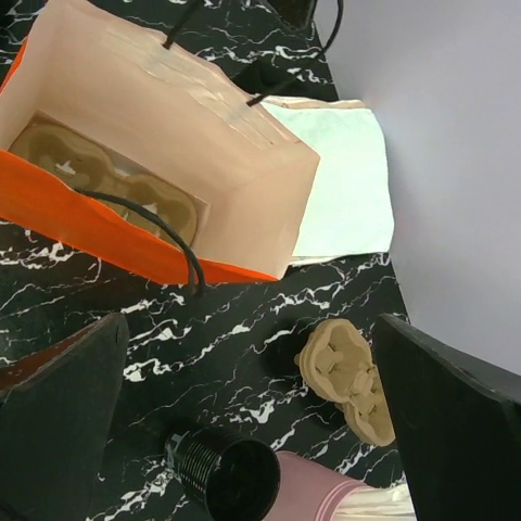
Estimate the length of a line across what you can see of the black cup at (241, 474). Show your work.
True size ≈ 11.3 cm
Edge pixels: (175, 474), (279, 474)
Size in pixels = 279 − 175 = 104 px
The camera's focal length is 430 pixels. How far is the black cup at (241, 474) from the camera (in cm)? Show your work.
Distance = focal length × true size / size in pixels = 430 × 11.3 / 104 = 46.7 cm
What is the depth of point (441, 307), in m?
0.736
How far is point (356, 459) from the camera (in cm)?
69.6
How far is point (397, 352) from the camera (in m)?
0.123
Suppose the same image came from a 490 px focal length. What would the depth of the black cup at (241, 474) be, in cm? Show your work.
Distance = focal length × true size / size in pixels = 490 × 11.3 / 104 = 53.2 cm
